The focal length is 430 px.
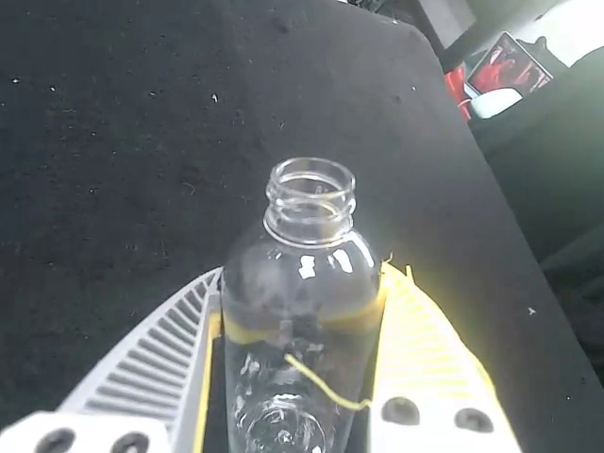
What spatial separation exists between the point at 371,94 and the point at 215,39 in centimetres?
15.9

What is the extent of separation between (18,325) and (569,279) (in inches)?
25.53

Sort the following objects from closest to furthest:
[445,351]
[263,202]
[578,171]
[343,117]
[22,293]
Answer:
[445,351] < [22,293] < [263,202] < [343,117] < [578,171]

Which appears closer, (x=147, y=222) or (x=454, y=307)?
(x=147, y=222)

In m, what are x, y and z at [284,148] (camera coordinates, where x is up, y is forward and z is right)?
(0.053, 0.312, -0.005)

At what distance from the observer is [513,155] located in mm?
652

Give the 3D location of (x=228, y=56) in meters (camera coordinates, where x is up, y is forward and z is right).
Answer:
(0.126, 0.328, -0.048)

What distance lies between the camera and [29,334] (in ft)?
0.588

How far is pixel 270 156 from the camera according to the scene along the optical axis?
11.83 inches

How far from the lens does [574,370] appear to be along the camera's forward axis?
368 millimetres

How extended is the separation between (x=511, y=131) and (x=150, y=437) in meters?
0.724

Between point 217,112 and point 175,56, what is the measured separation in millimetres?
50

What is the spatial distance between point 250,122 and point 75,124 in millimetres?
116

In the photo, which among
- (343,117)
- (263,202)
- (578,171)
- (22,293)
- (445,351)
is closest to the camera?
(445,351)

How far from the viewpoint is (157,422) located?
0.079 meters

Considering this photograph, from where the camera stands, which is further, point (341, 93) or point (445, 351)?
point (341, 93)

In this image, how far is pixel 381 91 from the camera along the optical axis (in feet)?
1.398

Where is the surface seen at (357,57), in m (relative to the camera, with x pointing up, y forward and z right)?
(0.166, 0.435, 0.067)

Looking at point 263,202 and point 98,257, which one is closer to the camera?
point 98,257

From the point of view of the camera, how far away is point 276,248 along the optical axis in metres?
0.109

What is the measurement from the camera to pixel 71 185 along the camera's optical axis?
218 millimetres

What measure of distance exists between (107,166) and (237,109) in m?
0.107

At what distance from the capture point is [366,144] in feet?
1.206
